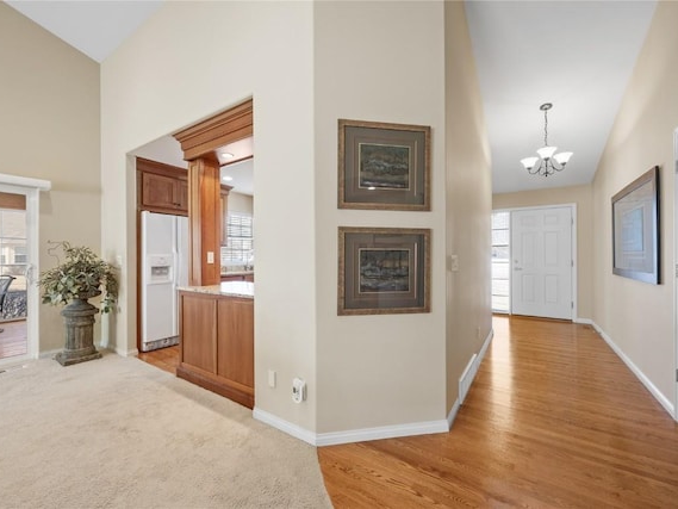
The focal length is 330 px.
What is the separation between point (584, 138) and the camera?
4662 millimetres

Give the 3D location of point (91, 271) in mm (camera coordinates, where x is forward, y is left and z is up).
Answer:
(3649, 2849, -193)

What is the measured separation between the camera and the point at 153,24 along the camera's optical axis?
11.6 ft

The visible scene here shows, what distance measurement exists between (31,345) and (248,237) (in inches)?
153

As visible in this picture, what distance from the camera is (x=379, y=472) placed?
1806 mm

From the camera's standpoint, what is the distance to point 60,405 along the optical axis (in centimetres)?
254

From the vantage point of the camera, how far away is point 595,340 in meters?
4.68

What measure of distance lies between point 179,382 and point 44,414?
971mm

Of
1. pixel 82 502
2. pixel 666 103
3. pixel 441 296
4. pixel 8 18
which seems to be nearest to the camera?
pixel 82 502

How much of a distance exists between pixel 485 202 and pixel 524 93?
4.17 feet

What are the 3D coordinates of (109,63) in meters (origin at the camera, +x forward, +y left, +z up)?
(4.13, 2.99, 2.47)

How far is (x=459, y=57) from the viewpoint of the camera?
2674 millimetres

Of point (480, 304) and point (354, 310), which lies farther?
point (480, 304)

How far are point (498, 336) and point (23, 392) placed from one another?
18.1 ft

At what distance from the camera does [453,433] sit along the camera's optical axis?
2210mm

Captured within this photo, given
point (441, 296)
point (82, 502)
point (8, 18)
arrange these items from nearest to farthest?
point (82, 502) → point (441, 296) → point (8, 18)

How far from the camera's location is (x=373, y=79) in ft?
6.98

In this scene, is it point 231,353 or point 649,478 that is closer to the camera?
point 649,478

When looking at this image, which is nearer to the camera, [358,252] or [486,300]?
[358,252]

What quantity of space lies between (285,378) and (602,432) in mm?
2172

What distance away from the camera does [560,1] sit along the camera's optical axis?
9.19 feet

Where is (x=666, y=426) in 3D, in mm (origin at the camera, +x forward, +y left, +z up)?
(2371, -2288, -1202)

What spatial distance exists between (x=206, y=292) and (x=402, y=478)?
6.75 feet
